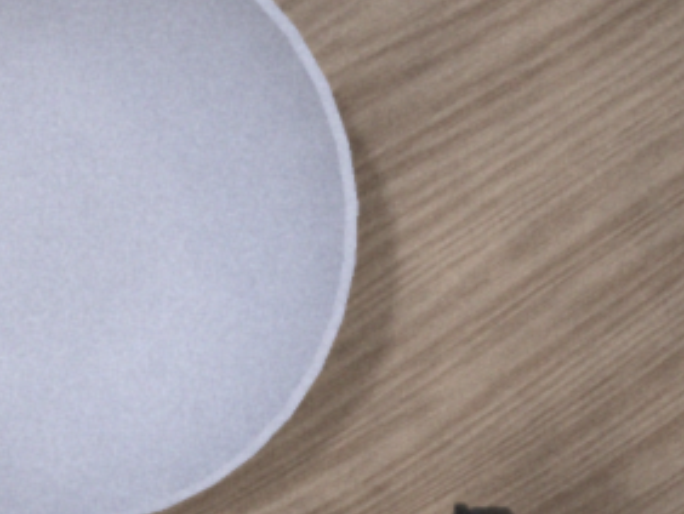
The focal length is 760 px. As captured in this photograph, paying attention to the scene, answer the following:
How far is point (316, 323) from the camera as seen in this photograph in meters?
0.202

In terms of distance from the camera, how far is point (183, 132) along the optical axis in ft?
0.727

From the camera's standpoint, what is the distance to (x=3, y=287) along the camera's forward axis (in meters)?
0.224

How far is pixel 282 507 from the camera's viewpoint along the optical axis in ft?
0.854

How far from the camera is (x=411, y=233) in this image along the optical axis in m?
0.244

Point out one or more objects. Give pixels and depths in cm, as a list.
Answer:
- bowl (44, 212): 22.1 cm

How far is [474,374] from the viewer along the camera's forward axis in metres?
0.259
